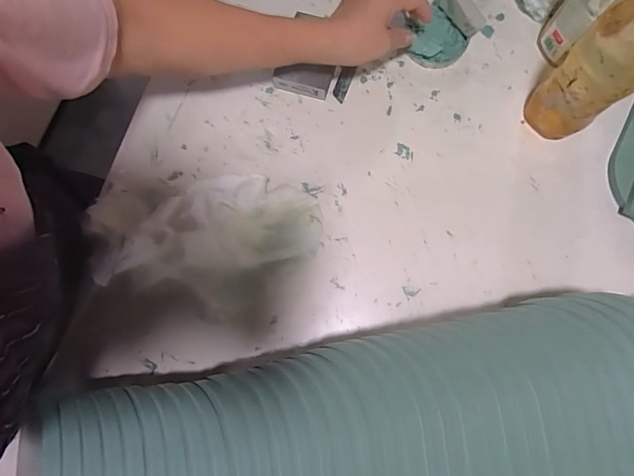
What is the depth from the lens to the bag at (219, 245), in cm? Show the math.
Edge pixels: (91, 258), (321, 236)
Physical span across the view: about 25.4 cm
Apparent span = sqrt((321 - 91)^2 + (258 - 236)^2) = 231 px
Focal length: about 390 px
Depth = focal length * physical span / apparent span = 390 * 25.4 / 231 = 42.9 cm
